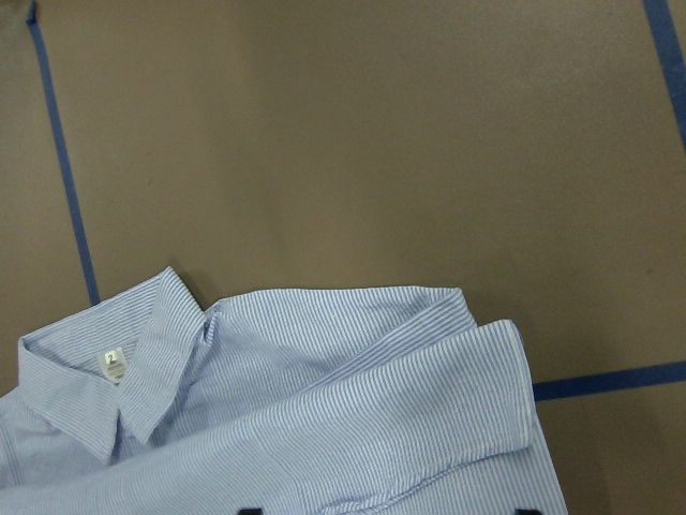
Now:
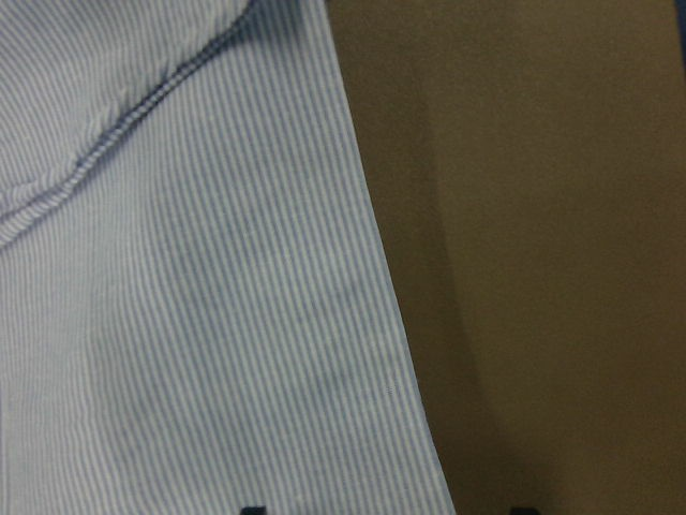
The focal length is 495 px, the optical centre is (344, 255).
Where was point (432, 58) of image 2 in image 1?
[604, 441]
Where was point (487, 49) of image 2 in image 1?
[639, 440]
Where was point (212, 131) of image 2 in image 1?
[472, 487]
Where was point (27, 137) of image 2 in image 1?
[349, 471]
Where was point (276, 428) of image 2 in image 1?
out of view
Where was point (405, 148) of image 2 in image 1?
[590, 493]
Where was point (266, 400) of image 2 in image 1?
out of view
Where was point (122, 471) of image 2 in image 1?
out of view
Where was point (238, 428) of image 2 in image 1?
out of view
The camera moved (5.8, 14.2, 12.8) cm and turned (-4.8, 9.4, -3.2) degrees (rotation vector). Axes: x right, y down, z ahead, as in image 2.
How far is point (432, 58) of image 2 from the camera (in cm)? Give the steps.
In image 1: (604, 441)
Lens distortion: small
With the camera's turn undone = (604, 441) rotated by (4.8, -9.4, 3.2) degrees = (494, 395)
Shift in y = 395 − 58 = 337 px
Pixels from centre = 395 − 255 = 140 px
Depth = (focal length × move down − pixels from centre × move ahead) / shift = (495 × 14.2 − 140 × 12.8) / 337 = (7029 − 1792) / 337 = 5237 / 337 = 15.5 cm
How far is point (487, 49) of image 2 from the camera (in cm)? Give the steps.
In image 1: (639, 440)
Lens distortion: small
With the camera's turn undone = (639, 440) rotated by (4.8, -9.4, 3.2) degrees = (524, 394)
Shift in y = 394 − 49 = 345 px
Pixels from centre = 394 − 255 = 139 px
Depth = (focal length × move down − pixels from centre × move ahead) / shift = (495 × 14.2 − 139 × 12.8) / 345 = (7029 − 1779.2) / 345 = 5249.8 / 345 = 15.2 cm
